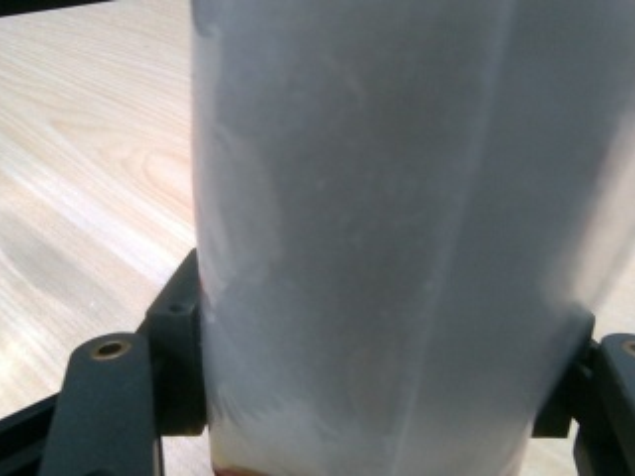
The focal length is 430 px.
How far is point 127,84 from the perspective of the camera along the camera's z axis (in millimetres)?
348

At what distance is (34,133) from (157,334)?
269 millimetres

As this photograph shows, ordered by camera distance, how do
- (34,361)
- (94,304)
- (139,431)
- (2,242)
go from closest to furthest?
(139,431), (34,361), (94,304), (2,242)

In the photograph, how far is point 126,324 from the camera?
17.0cm

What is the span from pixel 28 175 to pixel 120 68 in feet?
0.573

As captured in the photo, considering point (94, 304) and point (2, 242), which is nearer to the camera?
point (94, 304)

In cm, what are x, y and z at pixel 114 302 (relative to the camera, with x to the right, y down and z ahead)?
(-8.5, 2.7, 17.8)

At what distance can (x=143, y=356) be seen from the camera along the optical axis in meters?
0.066

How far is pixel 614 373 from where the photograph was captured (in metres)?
0.062

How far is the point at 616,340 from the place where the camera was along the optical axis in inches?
2.80

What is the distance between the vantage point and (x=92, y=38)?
42.8 cm

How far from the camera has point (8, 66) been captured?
354 millimetres

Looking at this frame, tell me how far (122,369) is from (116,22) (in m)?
0.526

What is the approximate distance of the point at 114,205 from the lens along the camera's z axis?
22.6 cm

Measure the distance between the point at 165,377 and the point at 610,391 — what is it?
0.068 m

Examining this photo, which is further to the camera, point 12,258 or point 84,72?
point 84,72

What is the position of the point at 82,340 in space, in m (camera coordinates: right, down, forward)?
(-0.090, 0.039, 0.162)
